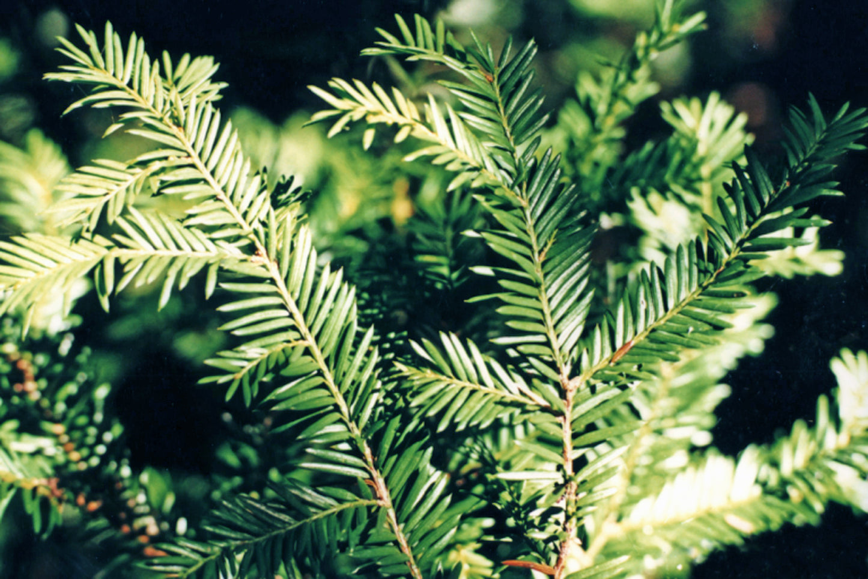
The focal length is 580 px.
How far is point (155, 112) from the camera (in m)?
0.180
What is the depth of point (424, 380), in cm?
18.8
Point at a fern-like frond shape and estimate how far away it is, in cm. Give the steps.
Location: (465, 384)
Edge pixels: (396, 365), (548, 407)
Span in the image = sqrt((548 - 396)^2 + (407 - 365)^2) = 158 px
Real span: about 5.2 cm
Distance from the camera = focal length * real span / span in the image = 580 * 5.2 / 158 = 19.1 cm
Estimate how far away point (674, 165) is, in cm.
26.3
